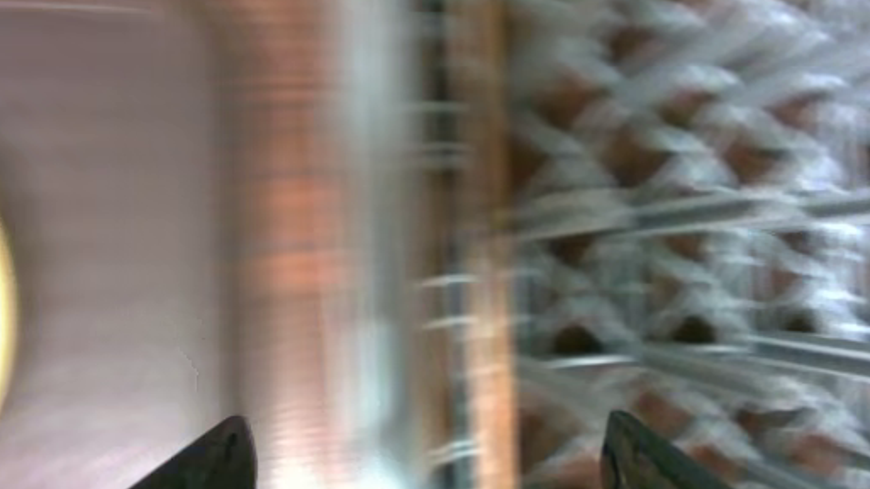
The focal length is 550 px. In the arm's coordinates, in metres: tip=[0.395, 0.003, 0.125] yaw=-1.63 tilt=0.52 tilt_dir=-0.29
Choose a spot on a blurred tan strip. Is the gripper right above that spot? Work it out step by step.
Blurred tan strip: pixel (484, 297)
Spot straight below the gripper: (375, 371)
Error right in the image ≈ 0.042 m
Error up in the image ≈ 0.030 m
Image right, in the arm's axes = (cos(yaw), sin(yaw)) = (cos(-1.63), sin(-1.63)) = (-0.059, -0.998)
Image up, in the arm's axes = (-sin(yaw), cos(yaw)) = (0.998, -0.059)
Move = error right × image right + error up × image up = 0.042 × (-0.059, -0.998) + 0.030 × (0.998, -0.059) = (0.027, -0.044) m
Target = tip + move = (0.395, 0.003) + (0.027, -0.044) = (0.422, -0.041) m
Length of the move = √(0.027² + (-0.044)²) = 0.052 m
Lined up (within 0.02 m)? 0.052 ≥ 0.02, so no
